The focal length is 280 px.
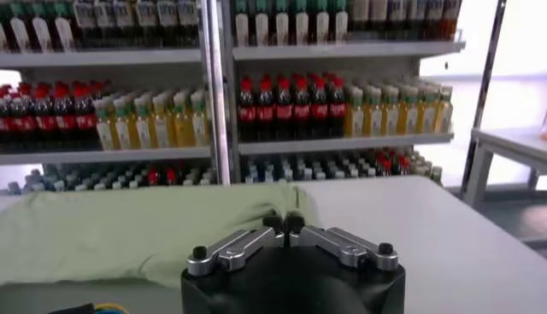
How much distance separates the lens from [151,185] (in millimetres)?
1150

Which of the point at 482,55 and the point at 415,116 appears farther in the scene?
the point at 482,55

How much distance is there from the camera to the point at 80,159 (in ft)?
3.527

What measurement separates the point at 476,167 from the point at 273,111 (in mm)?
779

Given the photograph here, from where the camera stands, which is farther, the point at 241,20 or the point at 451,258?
the point at 241,20

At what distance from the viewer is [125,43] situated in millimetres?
1023

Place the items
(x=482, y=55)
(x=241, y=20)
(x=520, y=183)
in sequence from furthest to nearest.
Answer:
(x=520, y=183), (x=482, y=55), (x=241, y=20)

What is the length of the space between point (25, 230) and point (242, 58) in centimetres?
79.1

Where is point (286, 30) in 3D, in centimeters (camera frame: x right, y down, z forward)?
(3.6, -48.0, 104.0)

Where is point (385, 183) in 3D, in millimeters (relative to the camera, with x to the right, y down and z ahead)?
(226, 47, 591)

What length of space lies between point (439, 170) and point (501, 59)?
105.7cm

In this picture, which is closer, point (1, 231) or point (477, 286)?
point (477, 286)

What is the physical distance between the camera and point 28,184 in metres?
1.215

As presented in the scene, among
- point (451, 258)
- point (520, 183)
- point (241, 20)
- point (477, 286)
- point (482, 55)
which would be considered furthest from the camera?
point (520, 183)

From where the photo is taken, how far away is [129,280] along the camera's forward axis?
0.347 metres

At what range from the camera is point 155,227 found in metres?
0.453

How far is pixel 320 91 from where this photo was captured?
3.575 ft

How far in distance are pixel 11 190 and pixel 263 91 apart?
1.115m

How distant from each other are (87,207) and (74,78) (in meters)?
1.097

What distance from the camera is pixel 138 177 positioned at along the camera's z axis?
1.216 m

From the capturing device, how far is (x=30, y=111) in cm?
104.3

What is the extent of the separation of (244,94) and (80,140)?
0.660 meters

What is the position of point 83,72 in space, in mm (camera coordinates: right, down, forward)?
(-898, -406, 1301)
